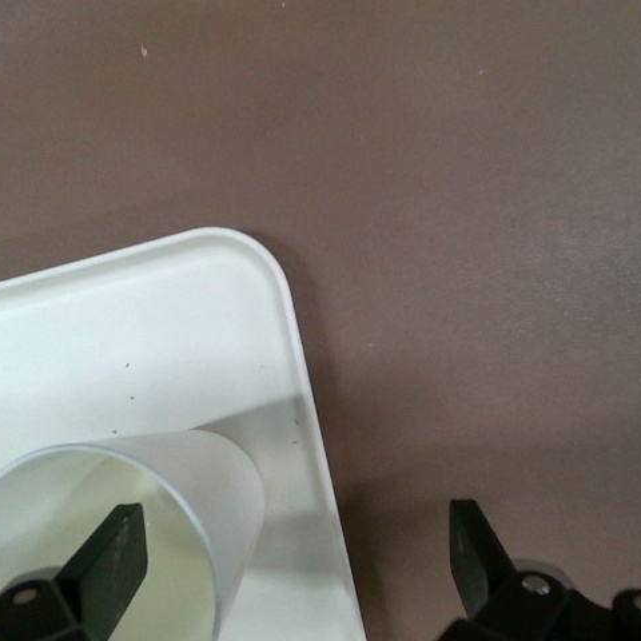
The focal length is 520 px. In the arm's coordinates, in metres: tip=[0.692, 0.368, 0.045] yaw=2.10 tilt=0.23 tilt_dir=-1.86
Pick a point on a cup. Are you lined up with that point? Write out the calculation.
Cup: at (196, 484)
Going straight down, the gripper lands at: (320, 478)
Gap right in the picture ~ -0.026 m
Gap up in the picture ~ 0.013 m
Picture right, in the arm's axes = (cos(yaw), sin(yaw)) = (cos(2.10), sin(2.10)) = (-0.505, 0.863)
Picture up, in the arm's axes = (-sin(yaw), cos(yaw)) = (-0.863, -0.505)
Move = gap right * picture right + gap up * picture up = -0.026 * (-0.505, 0.863) + 0.013 * (-0.863, -0.505) = (0.002, -0.029) m
New position = tip + move = (0.692, 0.368) + (0.002, -0.029) = (0.694, 0.339) m
Distance to move = sqrt(0.002**2 + (-0.029)**2) = 0.029 m
Lined up (within 0.02 m)? 0.029 >= 0.02, so no
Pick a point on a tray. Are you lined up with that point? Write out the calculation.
Tray: at (166, 334)
Going straight down, the gripper lands at: (320, 478)
Gap right in the picture ~ -0.067 m
Gap up in the picture ~ 0.059 m
Picture right, in the arm's axes = (cos(yaw), sin(yaw)) = (cos(2.10), sin(2.10)) = (-0.505, 0.863)
Picture up, in the arm's axes = (-sin(yaw), cos(yaw)) = (-0.863, -0.505)
Move = gap right * picture right + gap up * picture up = -0.067 * (-0.505, 0.863) + 0.059 * (-0.863, -0.505) = (-0.017, -0.088) m
New position = tip + move = (0.692, 0.368) + (-0.017, -0.088) = (0.675, 0.280) m
Distance to move = sqrt((-0.017)**2 + (-0.088)**2) = 0.090 m
Lined up (within 0.02 m)? 0.090 >= 0.02, so no
